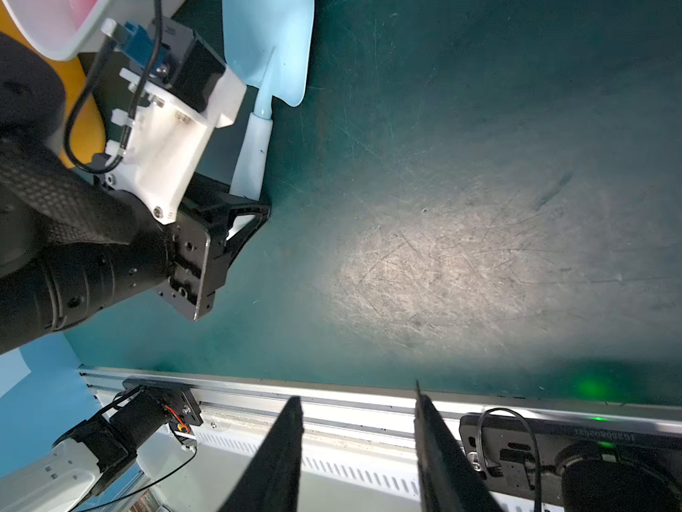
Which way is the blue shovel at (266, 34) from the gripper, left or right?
left
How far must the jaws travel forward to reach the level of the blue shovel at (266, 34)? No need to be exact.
19 centimeters
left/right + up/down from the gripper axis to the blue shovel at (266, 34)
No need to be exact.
left by 6 centimeters / up by 11 centimeters
